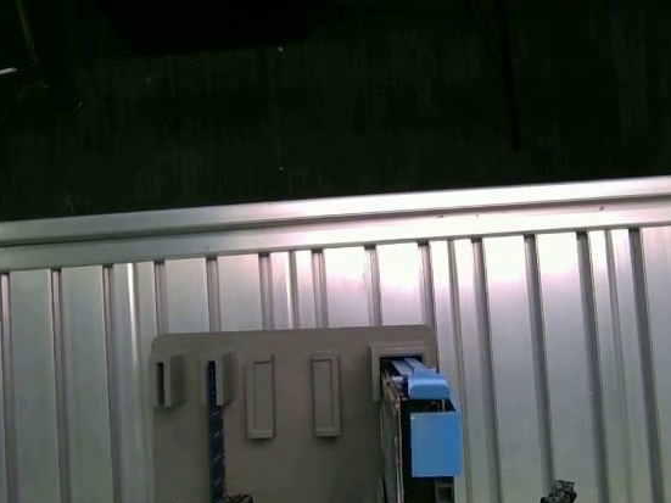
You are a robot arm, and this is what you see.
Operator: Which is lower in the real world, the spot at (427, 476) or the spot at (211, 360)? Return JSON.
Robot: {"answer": "spot at (211, 360)"}
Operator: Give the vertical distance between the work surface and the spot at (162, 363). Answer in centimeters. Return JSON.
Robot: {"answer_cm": 2.4}
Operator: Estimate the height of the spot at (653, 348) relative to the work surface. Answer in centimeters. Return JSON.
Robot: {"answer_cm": 0.0}
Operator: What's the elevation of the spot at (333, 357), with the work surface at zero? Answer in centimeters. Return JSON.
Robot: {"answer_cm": 1.7}
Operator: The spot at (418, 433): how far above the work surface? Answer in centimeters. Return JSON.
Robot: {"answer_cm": 15.8}
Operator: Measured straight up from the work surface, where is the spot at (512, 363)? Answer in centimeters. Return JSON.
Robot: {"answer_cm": 0.0}
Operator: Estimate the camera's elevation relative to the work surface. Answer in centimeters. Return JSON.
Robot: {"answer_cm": 35.8}
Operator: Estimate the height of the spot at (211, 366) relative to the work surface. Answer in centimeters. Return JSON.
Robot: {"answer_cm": 2.8}
